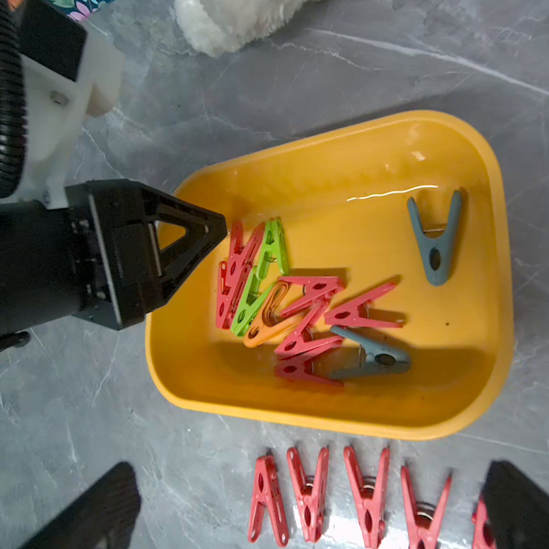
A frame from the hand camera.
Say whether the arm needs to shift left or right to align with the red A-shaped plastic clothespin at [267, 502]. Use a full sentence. To bring the tool in line with the red A-shaped plastic clothespin at [267, 502], nudge it left.
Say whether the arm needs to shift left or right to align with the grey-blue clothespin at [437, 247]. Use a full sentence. To bring the tool in line with the grey-blue clothespin at [437, 247], nudge it right.
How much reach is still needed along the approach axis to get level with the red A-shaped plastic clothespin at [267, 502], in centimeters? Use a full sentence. The remaining forward travel before the fingers are even with the red A-shaped plastic clothespin at [267, 502] is 10.1 cm.
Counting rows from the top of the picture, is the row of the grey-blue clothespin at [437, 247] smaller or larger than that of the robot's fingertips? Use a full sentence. The row number is smaller for the grey-blue clothespin at [437, 247].
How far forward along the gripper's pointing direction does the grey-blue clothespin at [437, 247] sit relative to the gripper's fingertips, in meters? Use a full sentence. To be level with the grey-blue clothespin at [437, 247], the gripper must still advance 0.152 m.
